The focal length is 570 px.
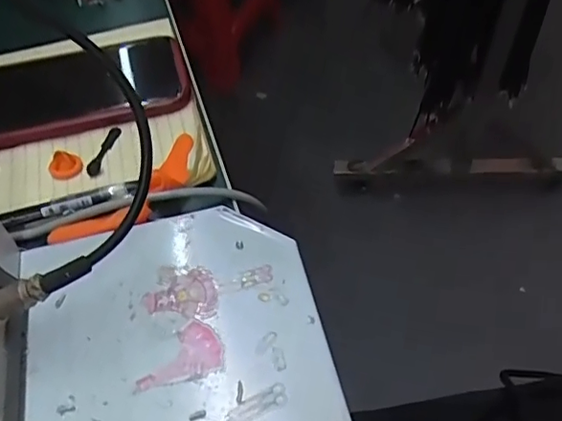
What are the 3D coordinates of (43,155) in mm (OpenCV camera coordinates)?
(-157, -36, 378)

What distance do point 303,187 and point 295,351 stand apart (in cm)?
107.4

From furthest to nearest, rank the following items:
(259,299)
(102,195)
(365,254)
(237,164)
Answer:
(237,164)
(365,254)
(102,195)
(259,299)

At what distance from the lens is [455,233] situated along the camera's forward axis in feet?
4.205

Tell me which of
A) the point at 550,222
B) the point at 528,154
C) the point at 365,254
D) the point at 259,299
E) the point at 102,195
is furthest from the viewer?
the point at 365,254

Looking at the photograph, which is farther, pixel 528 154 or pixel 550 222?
pixel 550 222

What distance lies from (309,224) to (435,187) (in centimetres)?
34.1

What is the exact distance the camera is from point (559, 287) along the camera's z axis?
4.293ft

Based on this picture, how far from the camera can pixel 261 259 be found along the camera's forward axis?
31.1cm

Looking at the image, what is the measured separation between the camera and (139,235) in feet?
1.059

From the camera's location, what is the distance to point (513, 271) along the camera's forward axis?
1313mm

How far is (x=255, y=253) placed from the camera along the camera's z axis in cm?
31.3

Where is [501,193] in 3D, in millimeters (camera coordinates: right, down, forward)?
(459, -35, 1186)

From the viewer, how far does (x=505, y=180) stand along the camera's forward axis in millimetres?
1155

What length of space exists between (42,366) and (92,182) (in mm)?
127

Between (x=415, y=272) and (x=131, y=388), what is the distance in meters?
1.184

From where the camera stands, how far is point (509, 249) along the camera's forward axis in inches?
50.51

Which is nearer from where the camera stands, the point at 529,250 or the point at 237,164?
the point at 529,250

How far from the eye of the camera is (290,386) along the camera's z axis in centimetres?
26.8

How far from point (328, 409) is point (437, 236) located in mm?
1085

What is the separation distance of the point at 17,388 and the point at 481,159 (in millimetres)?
1009

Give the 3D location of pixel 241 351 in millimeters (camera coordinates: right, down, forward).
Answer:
(-19, 69, 279)

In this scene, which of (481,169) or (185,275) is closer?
(185,275)
